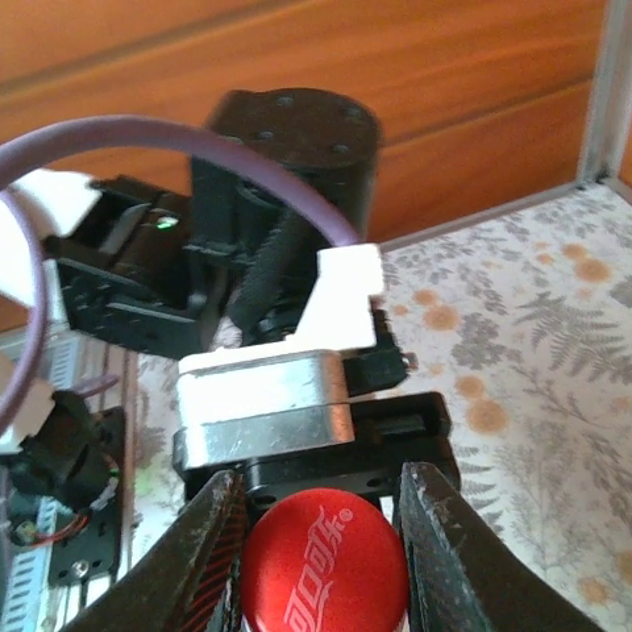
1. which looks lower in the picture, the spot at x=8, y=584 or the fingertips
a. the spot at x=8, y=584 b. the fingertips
a
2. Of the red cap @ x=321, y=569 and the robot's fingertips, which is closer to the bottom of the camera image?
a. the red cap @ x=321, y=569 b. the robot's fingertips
a
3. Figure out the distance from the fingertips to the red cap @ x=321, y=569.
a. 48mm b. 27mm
b
